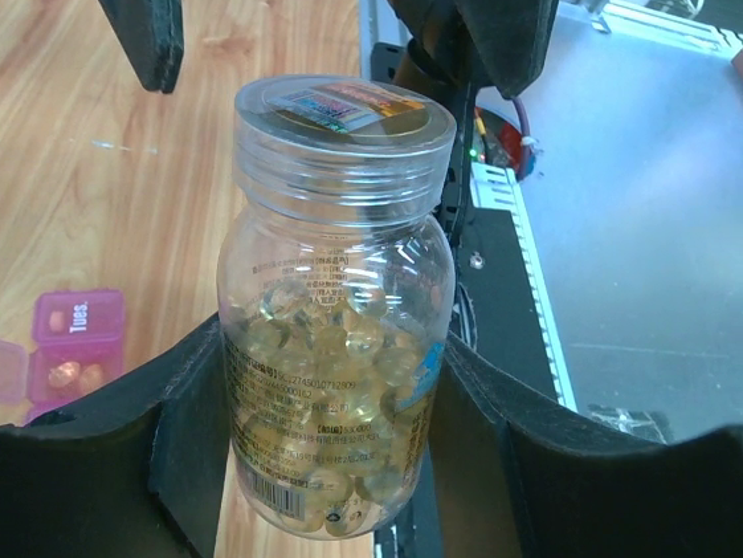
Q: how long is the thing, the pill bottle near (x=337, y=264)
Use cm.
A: 9.6 centimeters
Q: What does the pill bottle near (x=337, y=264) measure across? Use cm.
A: 4.7 centimeters
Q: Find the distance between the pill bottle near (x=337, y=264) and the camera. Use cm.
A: 9.0 centimeters
